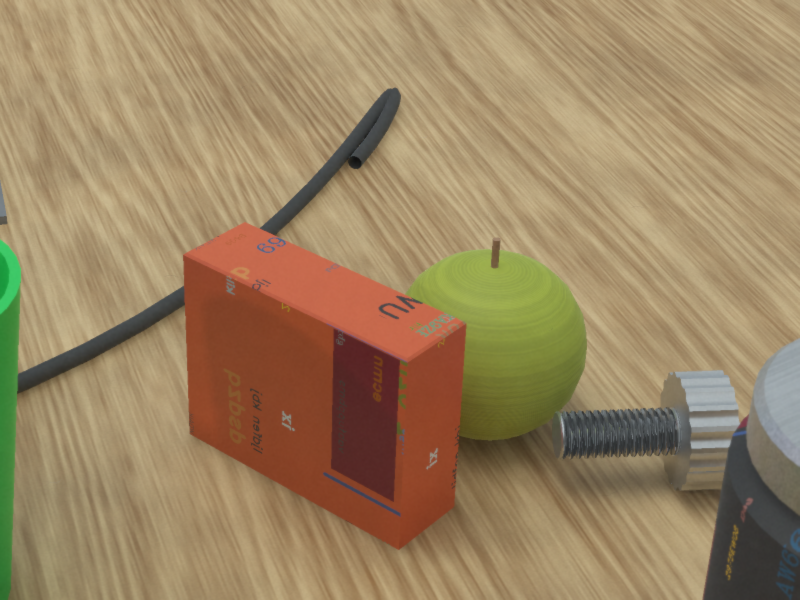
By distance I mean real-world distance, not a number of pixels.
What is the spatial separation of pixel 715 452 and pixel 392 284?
169 millimetres

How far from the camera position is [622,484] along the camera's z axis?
0.550m

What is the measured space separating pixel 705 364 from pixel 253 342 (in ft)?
0.590

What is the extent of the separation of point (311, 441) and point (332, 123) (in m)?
0.274

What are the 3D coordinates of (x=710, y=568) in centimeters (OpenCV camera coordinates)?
(7.2, 6.2, 39.2)

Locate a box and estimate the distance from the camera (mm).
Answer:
(324, 381), 508 mm

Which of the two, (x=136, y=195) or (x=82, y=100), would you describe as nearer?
(x=136, y=195)

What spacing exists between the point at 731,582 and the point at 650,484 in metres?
0.175

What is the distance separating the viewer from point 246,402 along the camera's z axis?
0.537m

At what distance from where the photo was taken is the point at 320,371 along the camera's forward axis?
0.507m

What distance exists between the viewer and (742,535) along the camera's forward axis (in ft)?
1.207

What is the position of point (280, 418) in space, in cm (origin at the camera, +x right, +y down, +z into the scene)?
(-3.7, 3.7, 52.9)

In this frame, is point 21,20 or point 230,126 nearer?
point 230,126

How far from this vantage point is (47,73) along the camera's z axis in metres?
0.803

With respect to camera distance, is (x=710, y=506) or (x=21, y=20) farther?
(x=21, y=20)

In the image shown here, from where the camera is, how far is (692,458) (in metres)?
0.528

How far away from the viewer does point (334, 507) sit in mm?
529

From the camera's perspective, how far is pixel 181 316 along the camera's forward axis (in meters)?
0.626
